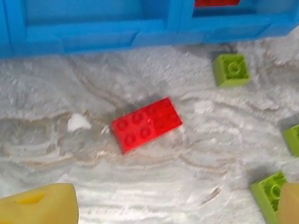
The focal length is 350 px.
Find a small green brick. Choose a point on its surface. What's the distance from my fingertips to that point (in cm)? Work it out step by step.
Where the fingertips would meet: pixel (177, 203), depth ≈ 9.3 cm
Small green brick: pixel (231, 69), depth ≈ 39.1 cm
Forward = object depth − fingertip depth = 39.1 − 9.3 = 29.8 cm
Right of the fingertips ≈ 6.5 cm
Down from the fingertips ≈ -3.8 cm
Distance = √(forward² + right² + down²) = √(29.8² + 6.5² + (-3.8)²) = 30.7 cm
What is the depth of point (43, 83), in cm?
33.9
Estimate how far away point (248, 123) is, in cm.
38.7
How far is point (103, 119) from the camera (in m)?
0.342
